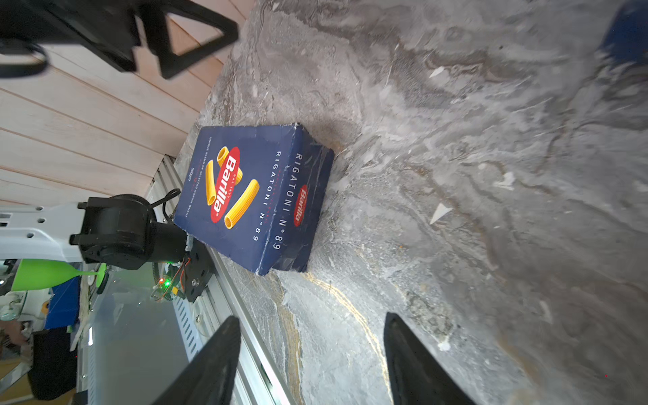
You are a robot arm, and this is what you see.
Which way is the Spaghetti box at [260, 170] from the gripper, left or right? Easy: left.
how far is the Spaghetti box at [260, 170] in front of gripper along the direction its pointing Estimated 163 mm.
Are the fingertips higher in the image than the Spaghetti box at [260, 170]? No.
